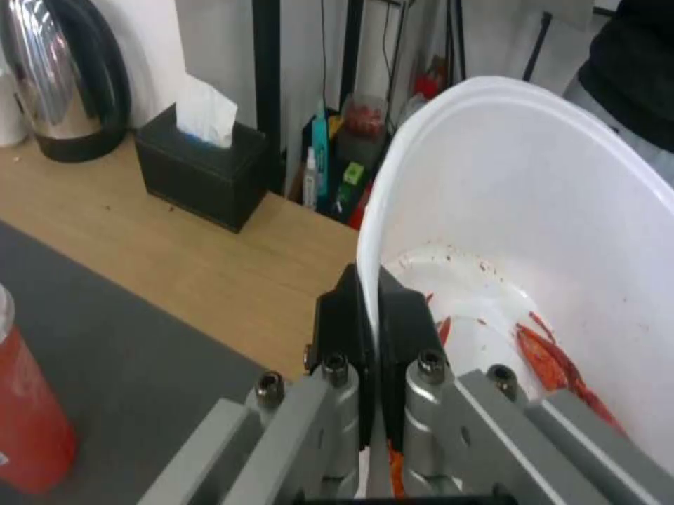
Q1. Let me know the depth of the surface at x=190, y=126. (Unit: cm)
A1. The camera is 60.7 cm from the surface at x=190, y=126.

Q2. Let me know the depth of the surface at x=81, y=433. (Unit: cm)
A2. The camera is 40.2 cm from the surface at x=81, y=433.

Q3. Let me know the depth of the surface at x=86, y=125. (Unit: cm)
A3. The camera is 65.3 cm from the surface at x=86, y=125.

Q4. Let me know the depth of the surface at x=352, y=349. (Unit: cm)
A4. The camera is 9.6 cm from the surface at x=352, y=349.

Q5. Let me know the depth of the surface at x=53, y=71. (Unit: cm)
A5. The camera is 59.0 cm from the surface at x=53, y=71.

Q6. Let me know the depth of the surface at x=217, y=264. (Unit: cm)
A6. The camera is 57.2 cm from the surface at x=217, y=264.

